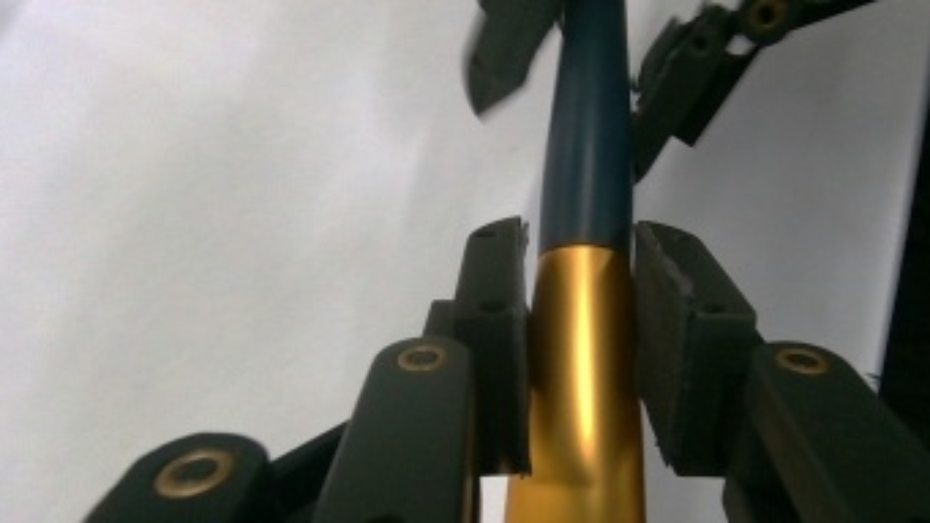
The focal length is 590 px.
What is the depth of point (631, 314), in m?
0.092
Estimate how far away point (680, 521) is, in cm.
16.2
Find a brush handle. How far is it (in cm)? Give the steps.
Location: (587, 186)
Endpoints: (552, 126), (628, 126)
Apparent size = 628 - 552 = 76 px
True size ≈ 1.3 cm
Distance = focal length · true size / apparent size = 590 · 1.3 / 76 = 10.1 cm
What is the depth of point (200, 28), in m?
0.182
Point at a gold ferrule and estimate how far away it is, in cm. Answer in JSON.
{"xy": [579, 497], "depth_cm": 8.2}
